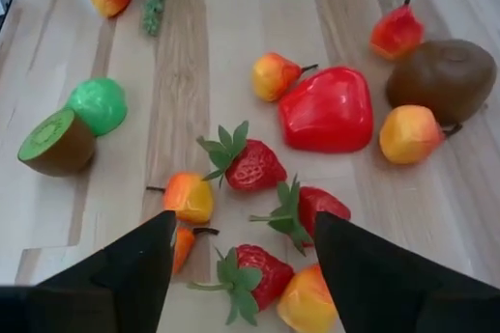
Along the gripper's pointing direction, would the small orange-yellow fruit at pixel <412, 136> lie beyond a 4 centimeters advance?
yep

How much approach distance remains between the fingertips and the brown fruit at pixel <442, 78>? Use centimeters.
around 7.9 centimeters

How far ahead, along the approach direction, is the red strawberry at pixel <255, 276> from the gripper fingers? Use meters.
around 0.020 meters

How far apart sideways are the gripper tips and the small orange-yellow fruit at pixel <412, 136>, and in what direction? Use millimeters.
89 millimeters to the right

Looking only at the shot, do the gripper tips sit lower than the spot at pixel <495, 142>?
yep

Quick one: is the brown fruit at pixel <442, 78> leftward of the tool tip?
nope

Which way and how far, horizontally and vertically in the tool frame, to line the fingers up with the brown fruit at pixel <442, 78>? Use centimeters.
11.1 centimeters to the right, 4.3 centimeters up

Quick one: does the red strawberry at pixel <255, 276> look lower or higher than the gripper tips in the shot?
lower

